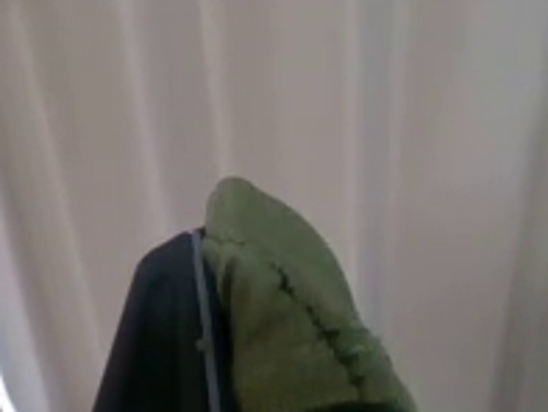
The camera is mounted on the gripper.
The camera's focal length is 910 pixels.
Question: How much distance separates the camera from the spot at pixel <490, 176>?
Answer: The camera is 1.045 m from the spot at pixel <490, 176>.

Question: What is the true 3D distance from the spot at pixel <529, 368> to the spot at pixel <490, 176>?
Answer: I get 0.325 m.

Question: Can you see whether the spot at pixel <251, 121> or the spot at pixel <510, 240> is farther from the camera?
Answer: Probably the spot at pixel <510, 240>.

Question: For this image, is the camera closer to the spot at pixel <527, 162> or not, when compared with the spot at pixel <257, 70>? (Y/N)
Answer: N

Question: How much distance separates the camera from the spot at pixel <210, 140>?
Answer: It's 0.896 m away.

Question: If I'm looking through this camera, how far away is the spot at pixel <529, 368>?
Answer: 1.230 m from the camera.

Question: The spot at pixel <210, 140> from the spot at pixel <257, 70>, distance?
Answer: It comes to 0.081 m.

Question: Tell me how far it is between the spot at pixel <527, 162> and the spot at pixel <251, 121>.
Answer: Estimated: 0.335 m.

